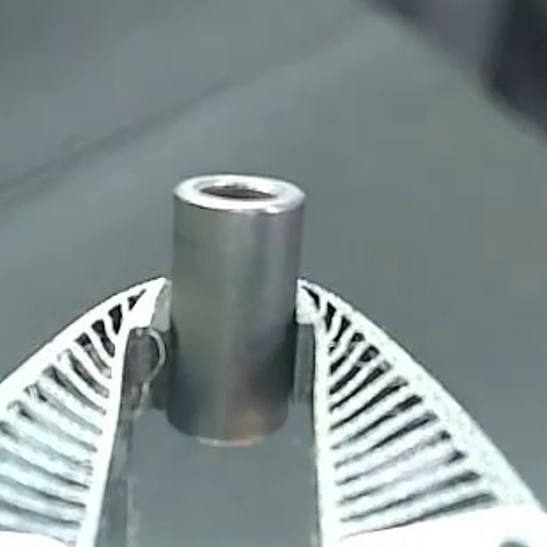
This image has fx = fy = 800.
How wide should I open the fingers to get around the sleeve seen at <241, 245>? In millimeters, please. 19 mm
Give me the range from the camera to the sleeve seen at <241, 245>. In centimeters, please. 11.7 cm
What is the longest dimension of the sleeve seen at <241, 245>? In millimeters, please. 41 mm
